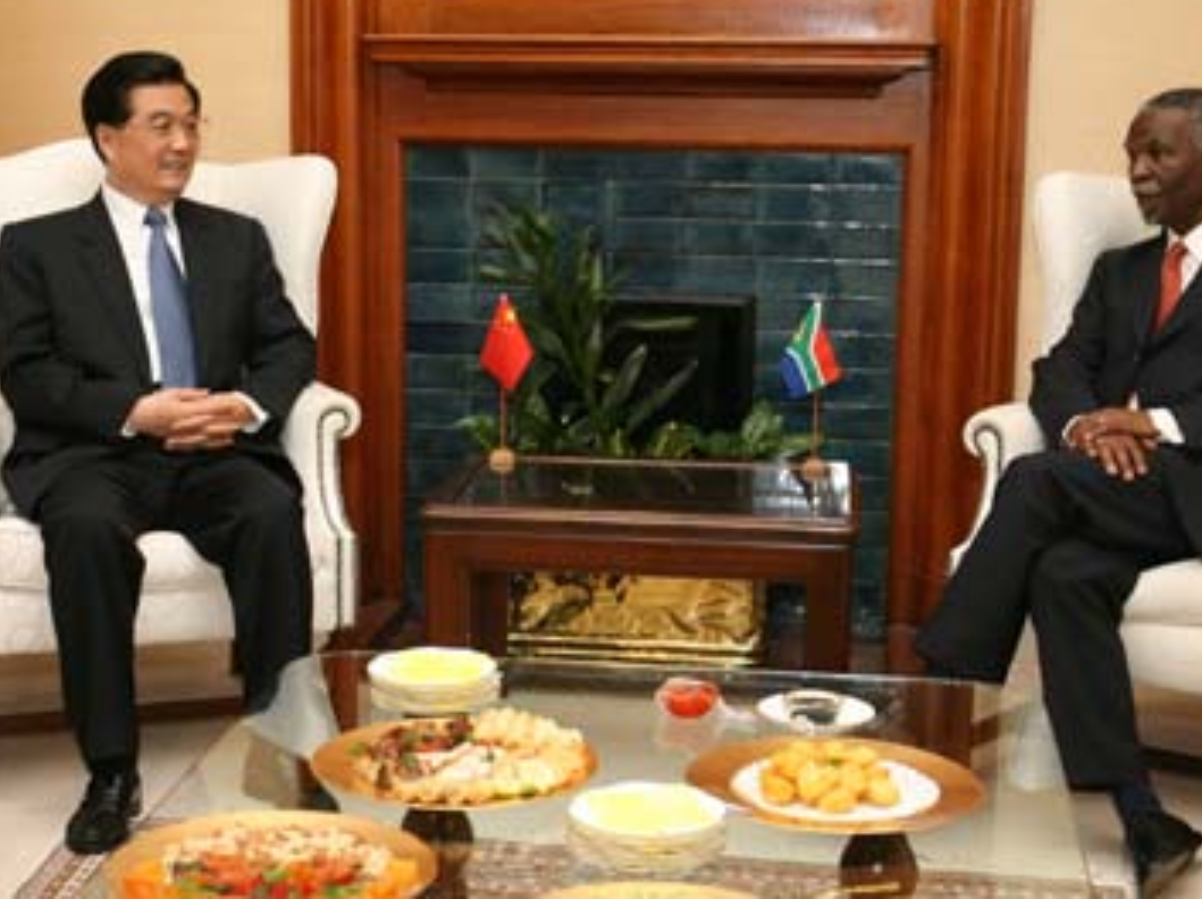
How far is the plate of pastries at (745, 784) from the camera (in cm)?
210.7
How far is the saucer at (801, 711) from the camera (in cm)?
237.7
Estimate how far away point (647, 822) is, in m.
1.931
